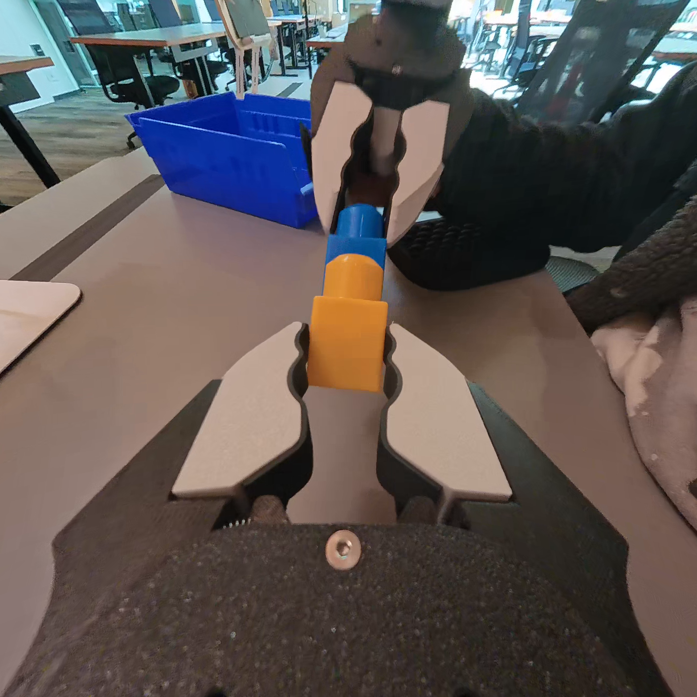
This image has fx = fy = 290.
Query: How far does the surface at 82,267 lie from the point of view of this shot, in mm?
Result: 344 mm
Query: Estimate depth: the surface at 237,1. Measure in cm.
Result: 77.5 cm
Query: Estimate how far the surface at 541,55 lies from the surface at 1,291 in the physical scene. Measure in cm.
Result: 517.5 cm
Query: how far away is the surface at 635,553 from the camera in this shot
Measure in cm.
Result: 16.3 cm
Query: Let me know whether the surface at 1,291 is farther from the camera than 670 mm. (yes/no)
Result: no
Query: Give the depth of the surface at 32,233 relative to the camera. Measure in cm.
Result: 39.5 cm
